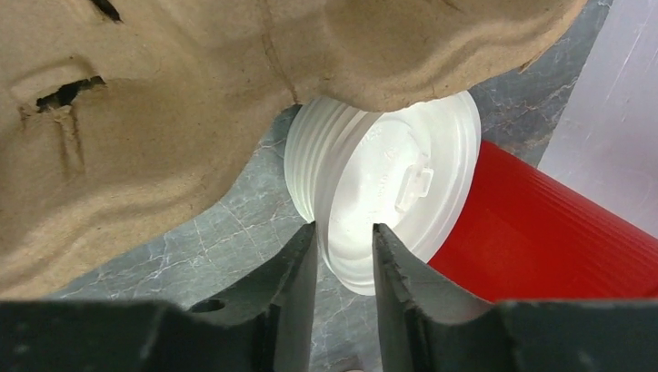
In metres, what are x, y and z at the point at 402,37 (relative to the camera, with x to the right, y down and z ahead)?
(0.022, -0.044, 0.114)

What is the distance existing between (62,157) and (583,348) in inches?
4.42

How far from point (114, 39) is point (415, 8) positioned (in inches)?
3.38

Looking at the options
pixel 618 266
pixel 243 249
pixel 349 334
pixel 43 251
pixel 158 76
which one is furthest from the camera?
pixel 349 334

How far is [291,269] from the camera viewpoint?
96mm

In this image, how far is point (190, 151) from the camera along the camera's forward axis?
100mm

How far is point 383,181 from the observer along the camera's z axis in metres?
0.174

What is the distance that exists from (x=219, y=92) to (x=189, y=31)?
1.8cm

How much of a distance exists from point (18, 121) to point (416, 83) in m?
0.109

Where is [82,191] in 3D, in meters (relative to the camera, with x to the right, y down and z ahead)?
(-0.056, 0.001, 0.092)

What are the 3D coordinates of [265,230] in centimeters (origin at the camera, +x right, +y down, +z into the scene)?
(-3.4, 2.4, 21.5)

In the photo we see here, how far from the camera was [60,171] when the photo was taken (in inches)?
3.82

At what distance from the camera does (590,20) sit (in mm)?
249

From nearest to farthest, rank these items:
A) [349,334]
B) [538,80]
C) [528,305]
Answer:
[528,305] < [538,80] < [349,334]

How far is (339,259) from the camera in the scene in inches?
6.30

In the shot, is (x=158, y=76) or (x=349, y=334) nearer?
(x=158, y=76)

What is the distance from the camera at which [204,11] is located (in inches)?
3.10

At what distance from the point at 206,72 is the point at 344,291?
0.687 ft

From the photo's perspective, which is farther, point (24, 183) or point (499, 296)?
point (499, 296)

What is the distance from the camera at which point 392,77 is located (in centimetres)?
10.7

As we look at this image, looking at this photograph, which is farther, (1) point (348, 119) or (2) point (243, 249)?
(2) point (243, 249)

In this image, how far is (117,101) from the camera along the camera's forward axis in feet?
0.364

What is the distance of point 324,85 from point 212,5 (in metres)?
0.031
